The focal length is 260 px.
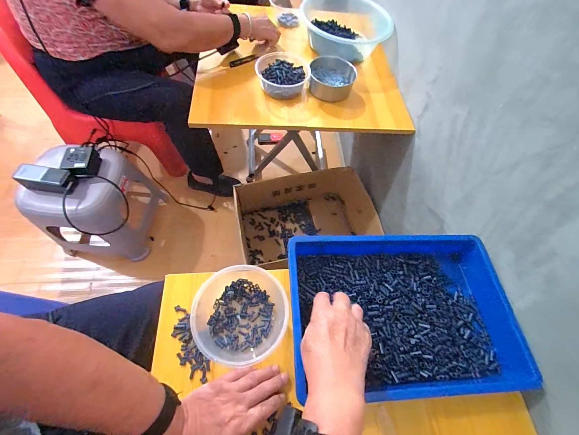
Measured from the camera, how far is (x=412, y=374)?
1.314ft

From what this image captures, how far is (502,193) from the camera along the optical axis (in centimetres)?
45.9

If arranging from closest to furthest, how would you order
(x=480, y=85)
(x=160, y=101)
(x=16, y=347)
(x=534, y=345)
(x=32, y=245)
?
(x=16, y=347) < (x=534, y=345) < (x=480, y=85) < (x=160, y=101) < (x=32, y=245)

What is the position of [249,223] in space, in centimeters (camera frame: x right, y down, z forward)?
(-16.5, 2.5, 107.4)

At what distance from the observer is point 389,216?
2.829 feet

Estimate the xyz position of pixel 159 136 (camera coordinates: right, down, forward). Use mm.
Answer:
(-477, -298, 948)

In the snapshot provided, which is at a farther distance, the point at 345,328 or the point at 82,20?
the point at 82,20

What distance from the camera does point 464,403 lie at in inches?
16.21

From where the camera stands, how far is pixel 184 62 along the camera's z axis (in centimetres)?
76.9

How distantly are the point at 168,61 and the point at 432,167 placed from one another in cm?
81.0

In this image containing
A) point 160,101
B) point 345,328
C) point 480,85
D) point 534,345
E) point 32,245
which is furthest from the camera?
point 32,245

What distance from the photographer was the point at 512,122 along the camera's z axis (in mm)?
435

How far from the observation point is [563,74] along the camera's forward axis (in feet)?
1.207

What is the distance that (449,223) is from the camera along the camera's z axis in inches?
22.80

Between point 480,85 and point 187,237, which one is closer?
point 480,85

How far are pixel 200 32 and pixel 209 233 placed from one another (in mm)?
696

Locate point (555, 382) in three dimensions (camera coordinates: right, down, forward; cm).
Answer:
(38.0, 23.6, 36.8)

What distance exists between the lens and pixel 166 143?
97.8cm

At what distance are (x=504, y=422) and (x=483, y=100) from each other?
0.551m

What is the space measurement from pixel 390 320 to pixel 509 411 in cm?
22.0

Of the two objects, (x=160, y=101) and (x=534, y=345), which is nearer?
(x=534, y=345)

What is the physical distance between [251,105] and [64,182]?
1.921ft

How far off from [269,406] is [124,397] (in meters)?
0.189
